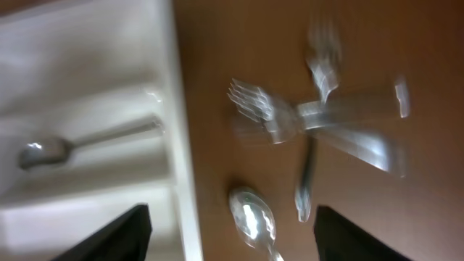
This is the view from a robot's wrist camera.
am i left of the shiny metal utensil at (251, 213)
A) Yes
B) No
A) Yes
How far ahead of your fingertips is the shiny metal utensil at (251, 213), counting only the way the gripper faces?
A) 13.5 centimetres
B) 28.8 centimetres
A) 13.5 centimetres
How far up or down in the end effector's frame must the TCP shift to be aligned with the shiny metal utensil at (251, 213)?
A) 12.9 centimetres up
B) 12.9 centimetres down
B) 12.9 centimetres down
